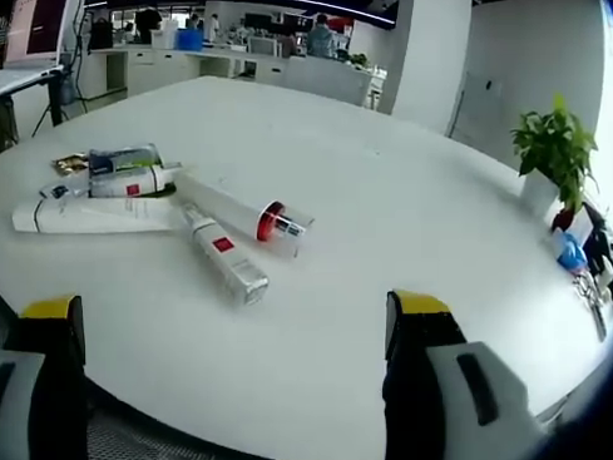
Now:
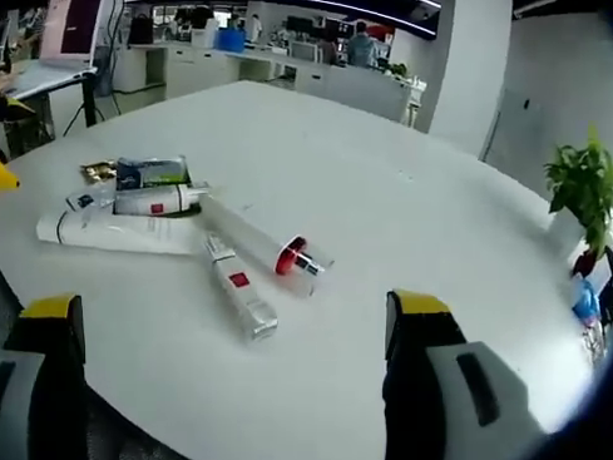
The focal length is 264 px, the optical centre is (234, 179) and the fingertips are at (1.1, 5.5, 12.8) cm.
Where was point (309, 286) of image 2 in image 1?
[293, 248]
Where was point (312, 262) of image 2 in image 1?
[292, 224]
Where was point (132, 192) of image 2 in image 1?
[106, 176]
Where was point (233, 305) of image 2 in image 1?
[219, 270]
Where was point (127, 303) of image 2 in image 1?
[111, 283]
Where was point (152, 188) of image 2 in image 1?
[126, 171]
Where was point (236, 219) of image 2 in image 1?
[212, 192]
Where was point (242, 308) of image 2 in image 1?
[228, 272]
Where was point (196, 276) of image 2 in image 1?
[177, 249]
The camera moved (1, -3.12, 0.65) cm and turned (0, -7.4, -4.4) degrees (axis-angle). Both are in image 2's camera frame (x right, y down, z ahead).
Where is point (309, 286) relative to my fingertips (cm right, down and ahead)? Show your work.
Same point in image 1: (293, 248)
Lens distortion: too large to triangulate
Depth ≈ 25.4 cm
Right of the camera ≈ 7.8 cm
Down from the camera ≈ 11.2 cm
Offset = (right, down, depth) − fingertips = (7.8, 11.2, 25.4) − (1.1, 5.5, 12.8) = (6.7, 5.7, 12.6) cm
Between the fingers? no
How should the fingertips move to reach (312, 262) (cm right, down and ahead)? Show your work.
Same point in image 1: (292, 224)
Lens distortion: too large to triangulate
Depth ≈ 24.5 cm
Right of the camera ≈ 7.7 cm
Down from the camera ≈ 8.2 cm
Offset = (right, down, depth) − fingertips = (7.7, 8.2, 24.5) − (1.1, 5.5, 12.8) = (6.6, 2.7, 11.7) cm
Between the fingers? no
